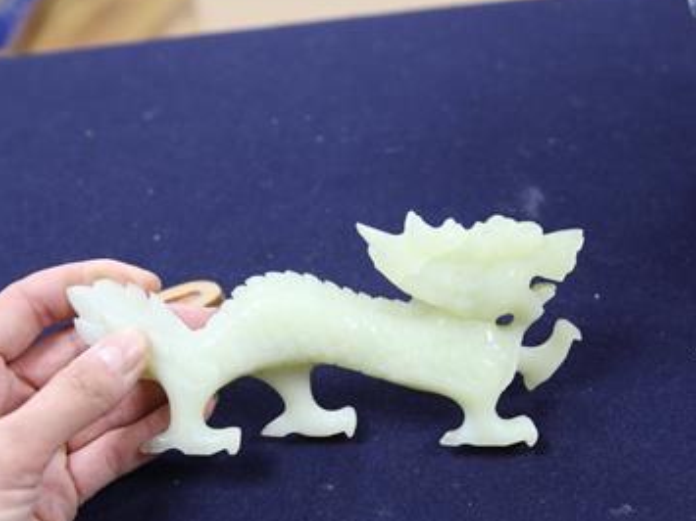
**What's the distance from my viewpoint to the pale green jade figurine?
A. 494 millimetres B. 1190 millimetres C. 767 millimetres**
A

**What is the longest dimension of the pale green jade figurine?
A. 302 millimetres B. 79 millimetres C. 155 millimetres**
C

